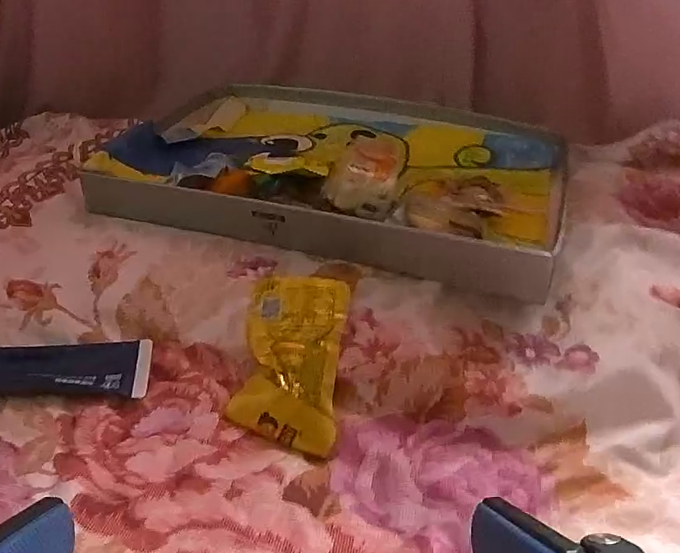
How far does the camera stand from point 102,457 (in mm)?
302

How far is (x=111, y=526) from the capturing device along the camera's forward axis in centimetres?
26.6

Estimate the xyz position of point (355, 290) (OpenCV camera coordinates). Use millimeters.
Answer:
(10, 9, 378)

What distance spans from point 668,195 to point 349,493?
395 mm

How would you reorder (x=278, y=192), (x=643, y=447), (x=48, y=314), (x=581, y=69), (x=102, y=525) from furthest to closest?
(x=581, y=69)
(x=278, y=192)
(x=48, y=314)
(x=643, y=447)
(x=102, y=525)

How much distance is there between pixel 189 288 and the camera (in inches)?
15.02

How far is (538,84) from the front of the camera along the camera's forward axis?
2.247 feet

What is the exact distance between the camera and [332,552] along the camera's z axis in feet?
0.89

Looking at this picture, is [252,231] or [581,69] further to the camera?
[581,69]

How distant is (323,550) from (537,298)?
19.6cm

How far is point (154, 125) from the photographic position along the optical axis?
52.7 centimetres

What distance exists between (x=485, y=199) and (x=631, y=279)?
4.52 inches

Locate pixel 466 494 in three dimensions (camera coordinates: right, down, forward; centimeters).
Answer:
(6.7, 11.0, 29.9)

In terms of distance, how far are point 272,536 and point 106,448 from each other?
10.7cm

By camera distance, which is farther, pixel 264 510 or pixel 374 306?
pixel 374 306

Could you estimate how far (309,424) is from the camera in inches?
12.92

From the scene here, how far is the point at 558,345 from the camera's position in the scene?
1.192 ft
